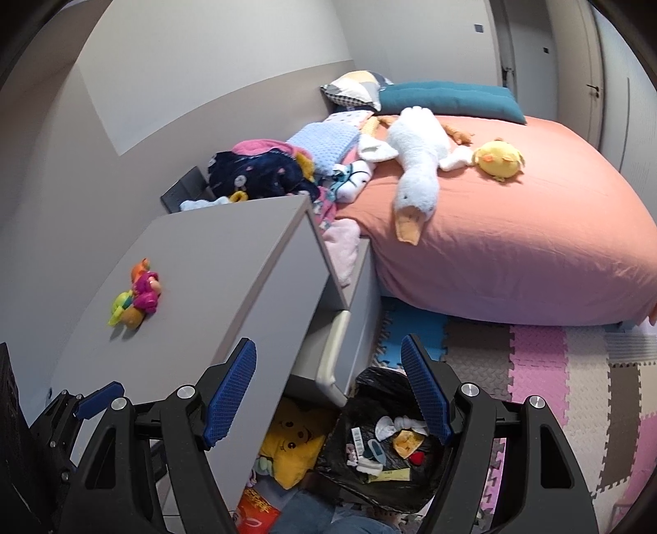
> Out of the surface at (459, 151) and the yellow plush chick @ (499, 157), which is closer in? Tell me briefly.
Going with the yellow plush chick @ (499, 157).
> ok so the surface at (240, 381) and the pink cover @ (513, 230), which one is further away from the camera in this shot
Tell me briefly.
The pink cover @ (513, 230), it's more distant.
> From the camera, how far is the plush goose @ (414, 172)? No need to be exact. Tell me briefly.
Depth: 714 millimeters.
